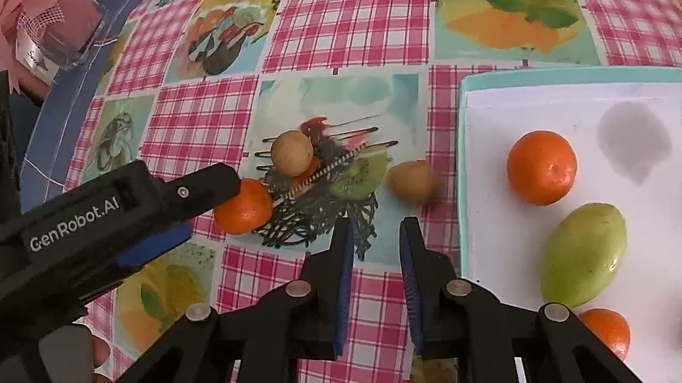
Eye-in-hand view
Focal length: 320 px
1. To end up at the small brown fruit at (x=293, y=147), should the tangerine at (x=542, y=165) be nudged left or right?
left
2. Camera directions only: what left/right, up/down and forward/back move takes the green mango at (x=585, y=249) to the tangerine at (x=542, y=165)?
1.4 cm left; 3.4 cm up; 2.1 cm forward
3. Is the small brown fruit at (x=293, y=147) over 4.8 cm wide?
no
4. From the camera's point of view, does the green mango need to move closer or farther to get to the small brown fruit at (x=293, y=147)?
farther
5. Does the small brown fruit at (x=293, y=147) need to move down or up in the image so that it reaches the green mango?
down
